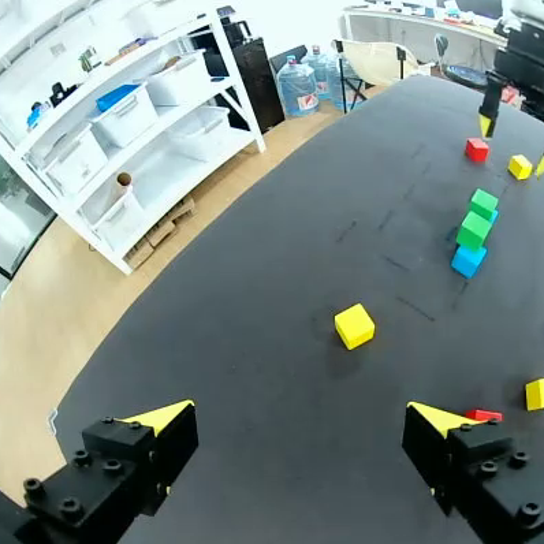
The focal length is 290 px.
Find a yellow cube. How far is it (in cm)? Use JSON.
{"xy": [354, 323], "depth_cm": 27.7}
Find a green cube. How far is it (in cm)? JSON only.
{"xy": [474, 227], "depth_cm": 26.4}
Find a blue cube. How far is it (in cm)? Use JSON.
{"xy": [466, 261], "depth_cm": 28.6}
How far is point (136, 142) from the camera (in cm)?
105.1
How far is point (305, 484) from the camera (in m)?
0.244
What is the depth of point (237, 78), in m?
1.200
